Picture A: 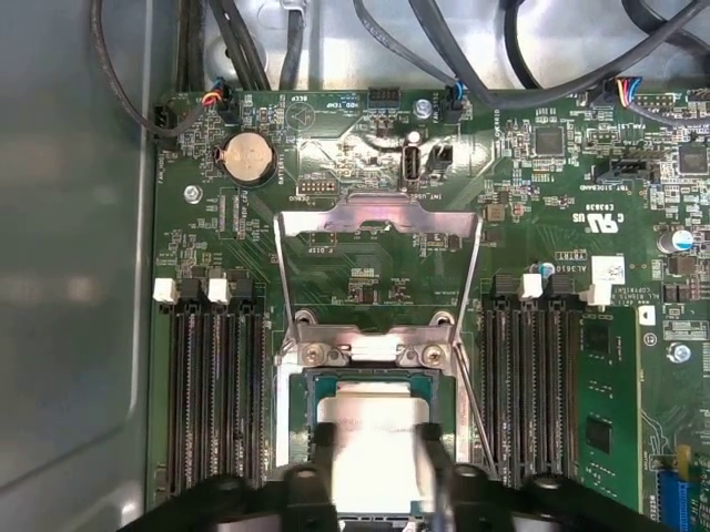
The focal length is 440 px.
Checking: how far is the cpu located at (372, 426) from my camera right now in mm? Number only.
161

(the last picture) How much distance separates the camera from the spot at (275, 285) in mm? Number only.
178

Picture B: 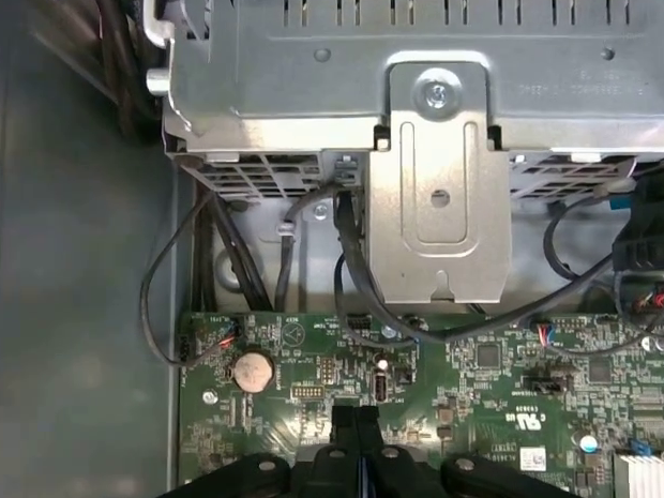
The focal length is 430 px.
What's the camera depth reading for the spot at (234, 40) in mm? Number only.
148

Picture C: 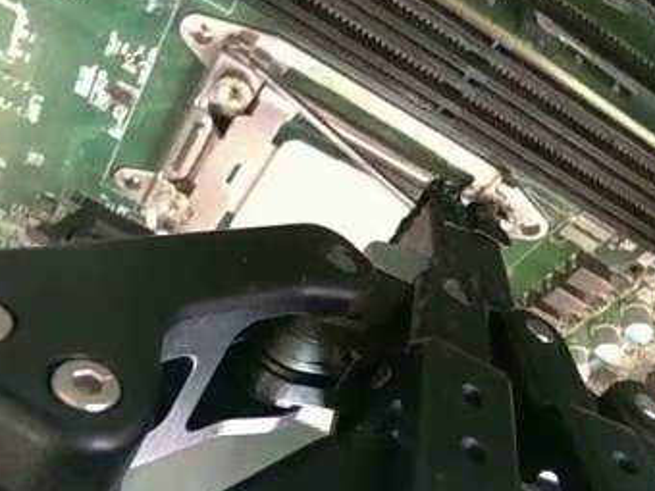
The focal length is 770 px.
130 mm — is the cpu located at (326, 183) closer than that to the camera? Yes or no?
no

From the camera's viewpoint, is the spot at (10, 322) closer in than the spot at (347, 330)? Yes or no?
yes

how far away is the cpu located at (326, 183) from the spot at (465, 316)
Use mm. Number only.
83

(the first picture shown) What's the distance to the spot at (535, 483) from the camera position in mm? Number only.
104

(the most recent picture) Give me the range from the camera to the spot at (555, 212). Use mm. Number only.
193

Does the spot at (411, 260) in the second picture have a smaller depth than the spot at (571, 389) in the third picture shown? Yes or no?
no

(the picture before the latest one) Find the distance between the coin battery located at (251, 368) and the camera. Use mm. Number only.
216

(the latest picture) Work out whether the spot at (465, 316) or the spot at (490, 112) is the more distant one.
spot at (490, 112)

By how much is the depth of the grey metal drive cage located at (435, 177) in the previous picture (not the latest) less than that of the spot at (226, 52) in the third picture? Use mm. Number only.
27

